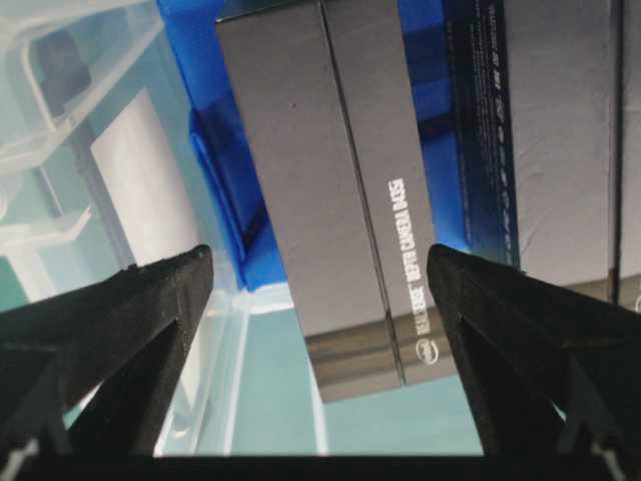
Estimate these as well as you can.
Estimate depth: the point at [403, 200].
About 20.2 centimeters.
Identify whichever of the point at [40, 452] and the point at [70, 136] lies farther from the camera.
The point at [70, 136] is further away.
Can you tell how far the point at [269, 412] is from the camera?
Approximately 25.1 centimeters.
Taking depth into account, what's the distance between the point at [40, 452] and the point at [455, 72]?
21.9 centimeters
checking depth order, the point at [417, 336] or the point at [568, 142] nearer the camera?
The point at [568, 142], it seems.
